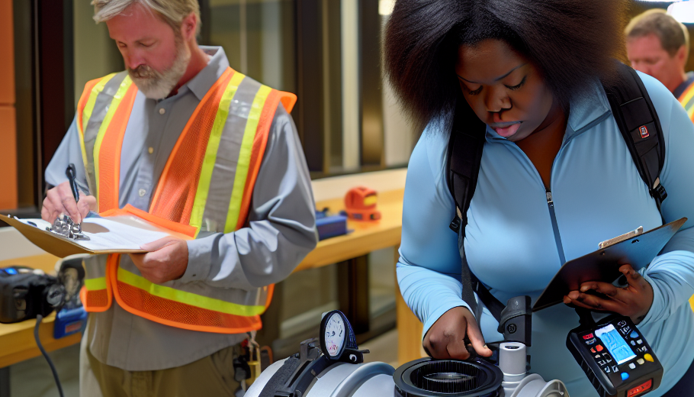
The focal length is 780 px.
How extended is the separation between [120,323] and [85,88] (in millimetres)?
544

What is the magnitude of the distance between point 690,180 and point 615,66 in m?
0.22

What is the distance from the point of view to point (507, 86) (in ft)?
3.49

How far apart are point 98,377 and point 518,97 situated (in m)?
1.11

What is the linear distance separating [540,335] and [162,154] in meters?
0.92

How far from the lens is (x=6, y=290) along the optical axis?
84.2 inches

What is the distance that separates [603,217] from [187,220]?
0.90 meters

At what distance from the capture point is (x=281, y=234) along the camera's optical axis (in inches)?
64.8

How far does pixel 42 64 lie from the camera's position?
9.62 ft

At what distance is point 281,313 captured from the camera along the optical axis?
4142mm

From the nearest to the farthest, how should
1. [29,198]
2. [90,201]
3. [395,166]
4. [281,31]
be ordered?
[90,201] → [29,198] → [281,31] → [395,166]

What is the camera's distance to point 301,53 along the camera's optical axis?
4.32 m

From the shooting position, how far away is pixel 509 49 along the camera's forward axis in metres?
1.05

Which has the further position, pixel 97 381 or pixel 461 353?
pixel 97 381

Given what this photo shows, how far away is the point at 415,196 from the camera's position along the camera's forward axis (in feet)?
4.01

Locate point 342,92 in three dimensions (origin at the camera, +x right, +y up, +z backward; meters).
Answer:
(-0.01, 0.64, -4.78)

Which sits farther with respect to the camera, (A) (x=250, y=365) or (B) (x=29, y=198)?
(B) (x=29, y=198)

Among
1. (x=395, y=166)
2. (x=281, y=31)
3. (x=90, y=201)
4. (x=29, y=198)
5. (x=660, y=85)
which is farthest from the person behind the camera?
(x=395, y=166)

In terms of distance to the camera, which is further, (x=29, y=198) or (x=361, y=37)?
(x=361, y=37)

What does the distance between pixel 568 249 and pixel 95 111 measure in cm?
113

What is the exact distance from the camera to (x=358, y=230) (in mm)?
3389

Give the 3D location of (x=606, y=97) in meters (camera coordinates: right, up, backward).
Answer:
(0.39, 0.15, -1.13)

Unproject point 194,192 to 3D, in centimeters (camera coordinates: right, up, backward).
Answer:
(-30, 1, -168)
